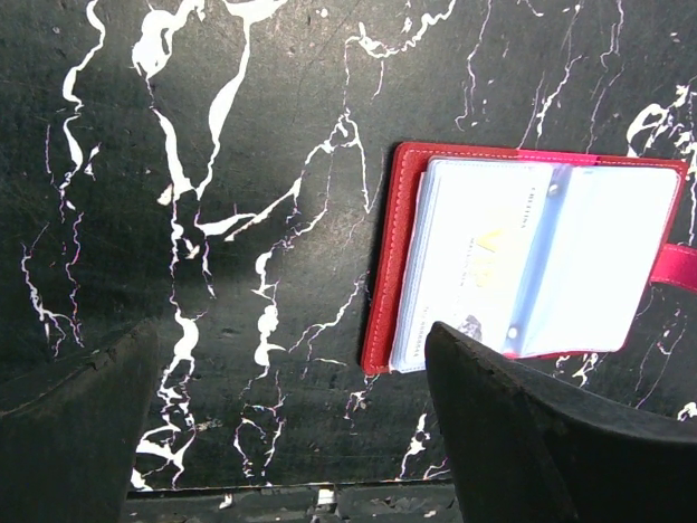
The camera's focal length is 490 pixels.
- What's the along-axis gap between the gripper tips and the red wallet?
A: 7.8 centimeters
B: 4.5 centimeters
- A
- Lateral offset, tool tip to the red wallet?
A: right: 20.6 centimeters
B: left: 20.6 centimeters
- A
